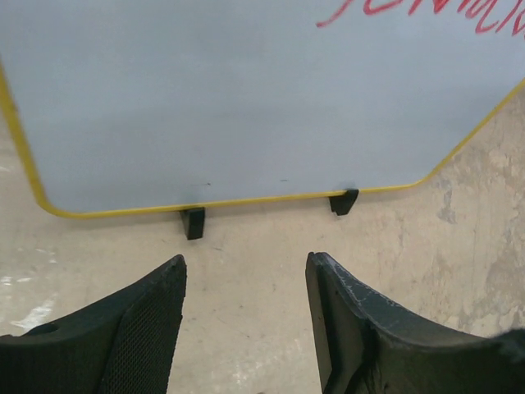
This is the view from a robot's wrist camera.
Aligning the TCP with the lettering near <520, 18> requires a shift to the right.
With the gripper as reference, the board near <184, 104> sits to the left.
Moving straight along its axis, the tool tip reaches the level of the board near <184, 104> after 8.4 centimeters.
